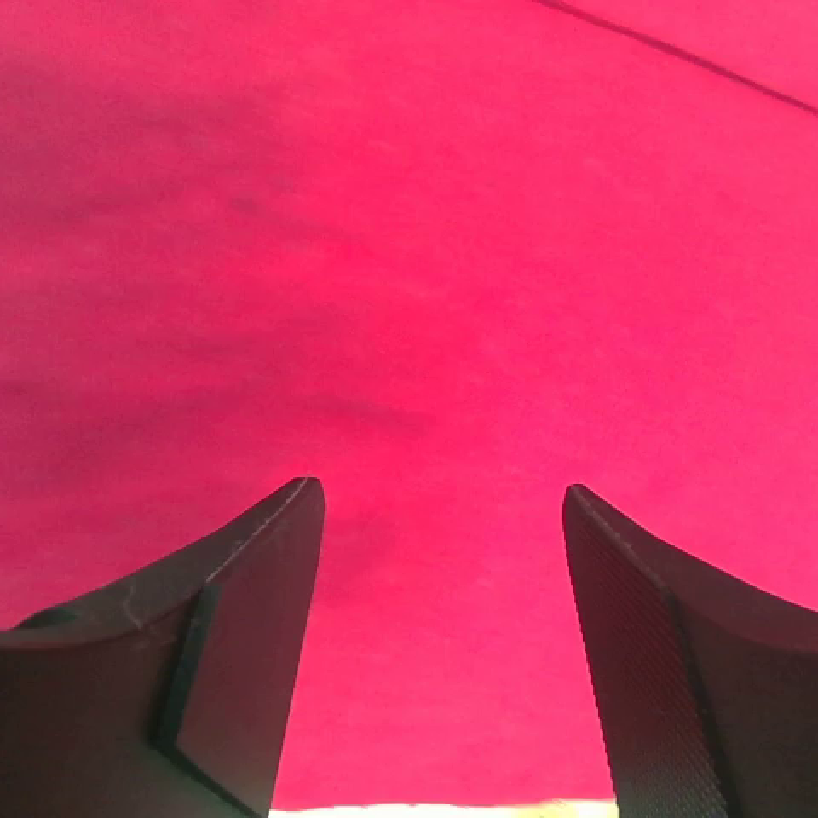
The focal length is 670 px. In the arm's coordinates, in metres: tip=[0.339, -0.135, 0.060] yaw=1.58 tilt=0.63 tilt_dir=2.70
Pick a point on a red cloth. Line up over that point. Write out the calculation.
Red cloth: pixel (450, 259)
Spot straight below the gripper: (393, 434)
Gap right in the image ≈ 0.015 m
Gap up in the image ≈ 0.048 m
Image right, in the arm's axes = (cos(yaw), sin(yaw)) = (cos(1.58), sin(1.58)) = (-0.009, 1.000)
Image up, in the arm's axes = (-sin(yaw), cos(yaw)) = (-1.000, -0.009)
Move = gap right × image right + gap up × image up = 0.015 × (-0.009, 1.000) + 0.048 × (-1.000, -0.009) = (-0.048, 0.015) m
Target = tip + move = (0.339, -0.135) + (-0.048, 0.015) = (0.291, -0.120) m
Distance to move = √((-0.048)² + 0.015²) = 0.050 m
Lined up before the move (within 0.02 m)? 0.050 ≥ 0.02, so no
